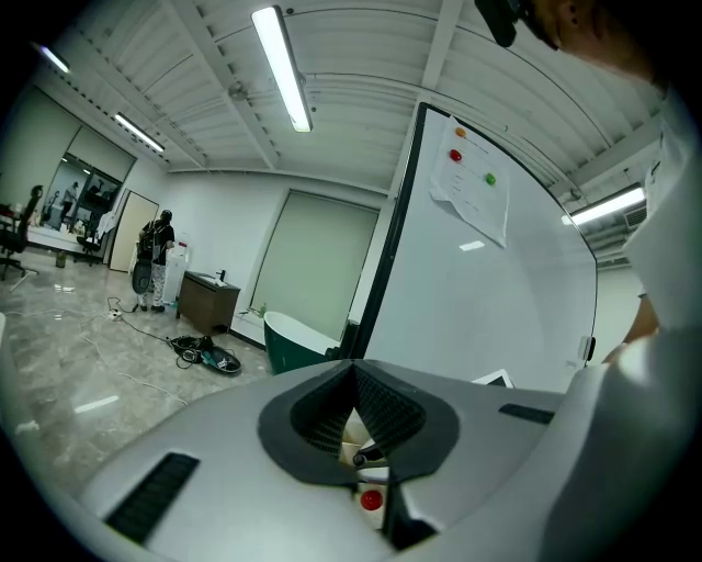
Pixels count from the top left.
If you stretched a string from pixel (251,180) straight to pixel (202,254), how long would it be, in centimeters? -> The distance is about 165.0cm.
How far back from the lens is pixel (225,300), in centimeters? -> 208.7cm from the camera.
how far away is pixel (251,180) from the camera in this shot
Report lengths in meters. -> About 2.532m from the camera.
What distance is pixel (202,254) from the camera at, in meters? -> 2.456m.
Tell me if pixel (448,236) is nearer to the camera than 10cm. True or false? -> false
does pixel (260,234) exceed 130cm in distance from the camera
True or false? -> true
